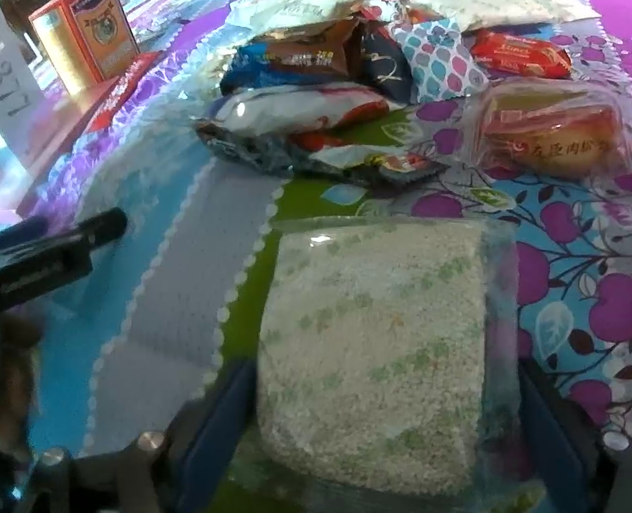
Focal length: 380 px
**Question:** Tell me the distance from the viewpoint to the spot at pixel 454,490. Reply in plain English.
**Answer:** From the viewpoint of this photo, the spot at pixel 454,490 is 7.8 centimetres away.

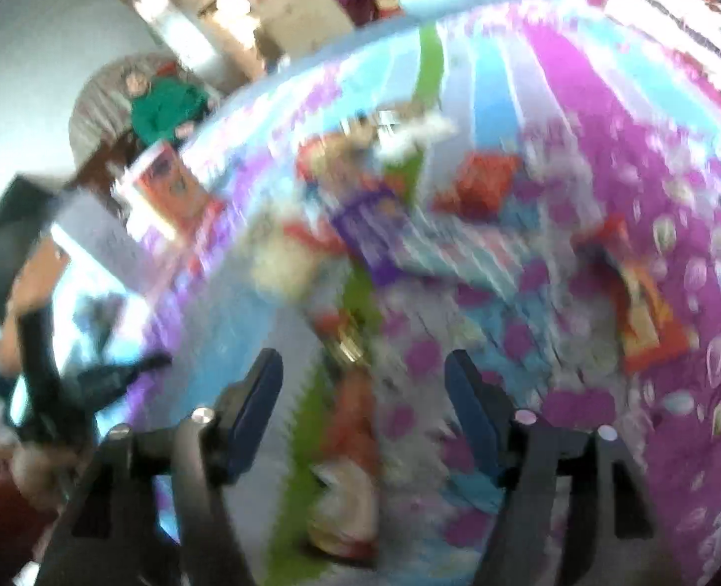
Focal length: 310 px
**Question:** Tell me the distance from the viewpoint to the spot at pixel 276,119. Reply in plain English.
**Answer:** From the viewpoint of this photo, the spot at pixel 276,119 is 51.6 centimetres away.

